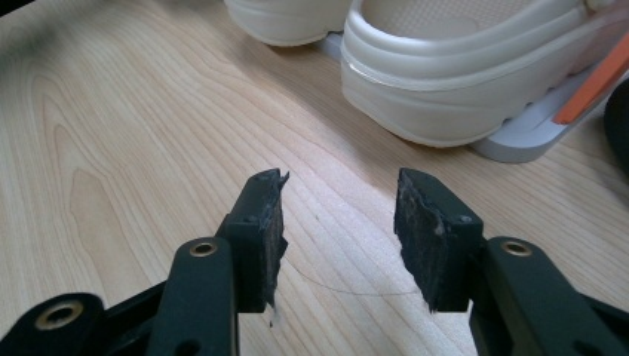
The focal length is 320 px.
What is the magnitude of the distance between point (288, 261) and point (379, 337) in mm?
51

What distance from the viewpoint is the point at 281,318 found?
14.0 cm

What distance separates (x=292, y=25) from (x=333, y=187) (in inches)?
4.42

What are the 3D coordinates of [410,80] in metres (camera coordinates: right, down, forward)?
(0.038, -0.038, 0.127)

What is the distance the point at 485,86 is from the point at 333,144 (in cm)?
8.5

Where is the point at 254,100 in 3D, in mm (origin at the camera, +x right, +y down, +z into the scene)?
(-41, -53, 221)

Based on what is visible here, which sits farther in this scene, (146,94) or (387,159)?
(146,94)

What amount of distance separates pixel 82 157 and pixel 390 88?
21.0 centimetres

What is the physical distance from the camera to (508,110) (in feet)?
0.479

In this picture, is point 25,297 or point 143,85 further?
point 143,85

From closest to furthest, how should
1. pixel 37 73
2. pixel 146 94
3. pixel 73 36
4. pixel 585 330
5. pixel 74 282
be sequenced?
pixel 585 330, pixel 74 282, pixel 146 94, pixel 37 73, pixel 73 36

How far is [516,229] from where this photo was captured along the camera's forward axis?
14.4 cm

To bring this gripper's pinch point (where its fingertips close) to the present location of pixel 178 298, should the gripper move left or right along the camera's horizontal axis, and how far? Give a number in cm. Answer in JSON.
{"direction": "left", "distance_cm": 3.2}

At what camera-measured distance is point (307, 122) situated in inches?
7.92

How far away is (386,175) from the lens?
0.170 meters

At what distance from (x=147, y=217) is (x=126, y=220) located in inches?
0.52

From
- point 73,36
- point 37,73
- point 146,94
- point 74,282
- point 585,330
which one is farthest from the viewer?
point 73,36

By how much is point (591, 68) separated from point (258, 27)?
193 mm

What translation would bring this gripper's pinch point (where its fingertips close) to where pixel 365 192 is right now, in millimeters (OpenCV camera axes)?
(18, 1, 55)

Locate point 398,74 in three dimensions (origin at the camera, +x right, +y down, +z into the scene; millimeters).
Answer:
(34, -41, 128)

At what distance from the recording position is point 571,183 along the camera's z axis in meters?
0.151

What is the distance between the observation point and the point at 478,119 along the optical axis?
0.140 metres

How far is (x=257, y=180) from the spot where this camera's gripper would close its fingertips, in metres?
0.031

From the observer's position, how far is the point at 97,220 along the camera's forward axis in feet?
0.614

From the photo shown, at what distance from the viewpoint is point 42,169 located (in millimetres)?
219

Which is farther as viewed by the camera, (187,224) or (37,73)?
(37,73)

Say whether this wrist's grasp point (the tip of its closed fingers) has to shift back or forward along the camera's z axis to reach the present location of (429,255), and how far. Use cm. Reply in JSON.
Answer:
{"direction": "back", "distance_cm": 3.2}
